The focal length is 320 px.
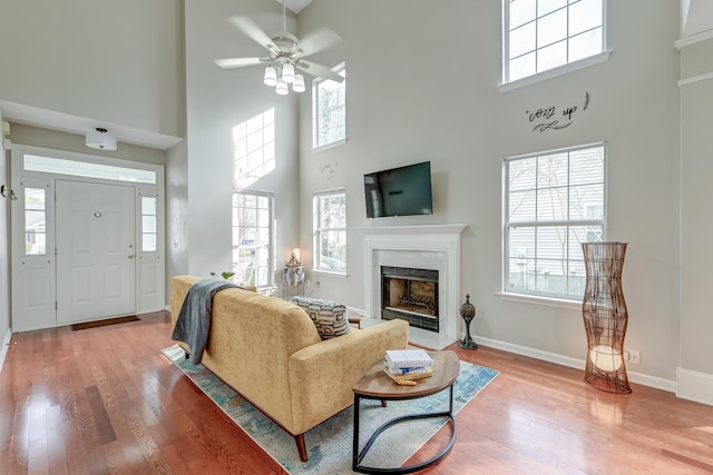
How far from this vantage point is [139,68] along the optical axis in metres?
4.48

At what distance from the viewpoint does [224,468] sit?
1.78m

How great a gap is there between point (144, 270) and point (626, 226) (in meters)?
6.42

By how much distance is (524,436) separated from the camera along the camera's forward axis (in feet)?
6.76

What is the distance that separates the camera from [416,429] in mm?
2107

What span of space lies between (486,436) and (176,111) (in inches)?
218

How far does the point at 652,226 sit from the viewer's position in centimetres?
268

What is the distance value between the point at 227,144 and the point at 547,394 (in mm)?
5248

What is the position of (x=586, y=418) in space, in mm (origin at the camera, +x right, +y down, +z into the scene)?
(1627, 1284, 2238)

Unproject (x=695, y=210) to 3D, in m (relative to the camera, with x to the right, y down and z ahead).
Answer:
(2.62, -0.21, 2.45)

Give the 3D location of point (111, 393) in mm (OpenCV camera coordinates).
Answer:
(-2036, 1299, 2635)

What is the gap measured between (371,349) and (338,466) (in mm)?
672

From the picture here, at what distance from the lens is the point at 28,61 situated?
3.69 m

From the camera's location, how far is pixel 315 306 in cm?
210

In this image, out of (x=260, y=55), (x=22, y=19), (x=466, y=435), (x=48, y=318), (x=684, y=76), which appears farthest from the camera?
(x=260, y=55)

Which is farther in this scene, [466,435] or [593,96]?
[593,96]

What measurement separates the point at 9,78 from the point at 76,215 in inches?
71.6

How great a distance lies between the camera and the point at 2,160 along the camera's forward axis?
145 inches

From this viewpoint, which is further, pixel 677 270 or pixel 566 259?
pixel 566 259

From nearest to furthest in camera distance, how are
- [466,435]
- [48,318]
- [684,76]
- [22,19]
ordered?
1. [466,435]
2. [684,76]
3. [22,19]
4. [48,318]

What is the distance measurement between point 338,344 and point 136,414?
66.3 inches

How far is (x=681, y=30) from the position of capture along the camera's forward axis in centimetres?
249

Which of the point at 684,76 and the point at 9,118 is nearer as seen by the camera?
the point at 684,76
